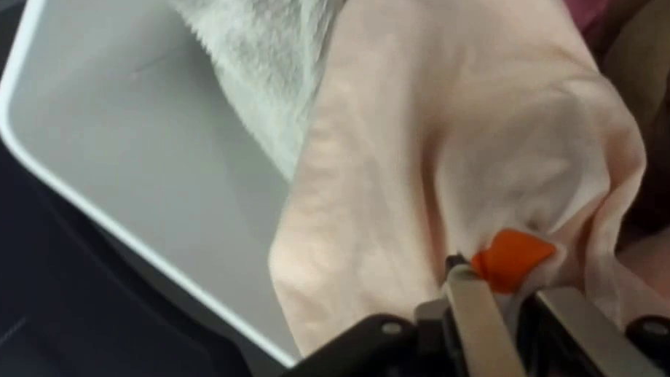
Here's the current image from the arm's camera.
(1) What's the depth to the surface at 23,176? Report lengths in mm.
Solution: roughly 627 mm
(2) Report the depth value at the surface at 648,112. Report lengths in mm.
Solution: roughly 227 mm
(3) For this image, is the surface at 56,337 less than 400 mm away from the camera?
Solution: no
